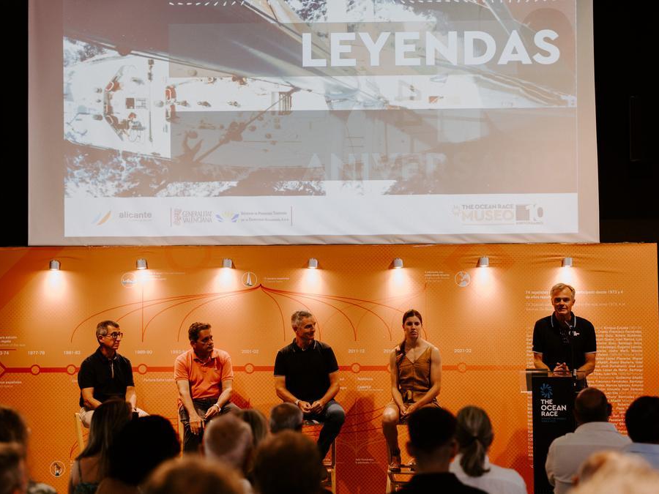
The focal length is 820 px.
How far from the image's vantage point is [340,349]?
744 centimetres

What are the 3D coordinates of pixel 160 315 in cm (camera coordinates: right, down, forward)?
(-154, 62, 755)

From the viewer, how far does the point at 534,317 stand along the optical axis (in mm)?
7377

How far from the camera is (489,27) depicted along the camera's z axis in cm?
732

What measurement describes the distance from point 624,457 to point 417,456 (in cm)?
111

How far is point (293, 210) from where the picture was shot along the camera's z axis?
23.9 ft

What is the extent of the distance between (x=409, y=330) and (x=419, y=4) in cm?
291

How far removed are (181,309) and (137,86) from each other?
2053mm

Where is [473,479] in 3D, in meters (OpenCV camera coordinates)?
(0.64, 1.03, 3.63)

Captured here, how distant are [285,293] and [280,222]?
680 mm

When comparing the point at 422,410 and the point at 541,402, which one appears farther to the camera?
the point at 541,402

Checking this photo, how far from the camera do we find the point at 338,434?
7265mm

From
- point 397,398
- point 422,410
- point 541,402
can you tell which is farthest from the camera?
point 397,398

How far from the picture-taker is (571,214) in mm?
7201

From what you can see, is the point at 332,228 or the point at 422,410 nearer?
the point at 422,410

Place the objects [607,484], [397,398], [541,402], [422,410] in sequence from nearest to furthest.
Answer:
1. [607,484]
2. [422,410]
3. [541,402]
4. [397,398]

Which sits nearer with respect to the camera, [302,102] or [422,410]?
[422,410]

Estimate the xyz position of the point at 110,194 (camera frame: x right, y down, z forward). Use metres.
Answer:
(-1.95, -0.47, 7.35)

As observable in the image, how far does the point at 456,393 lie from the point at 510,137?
2332 mm

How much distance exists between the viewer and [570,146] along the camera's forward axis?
7267mm

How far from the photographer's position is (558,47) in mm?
7327

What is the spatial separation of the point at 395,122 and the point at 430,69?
56cm

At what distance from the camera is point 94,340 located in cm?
755
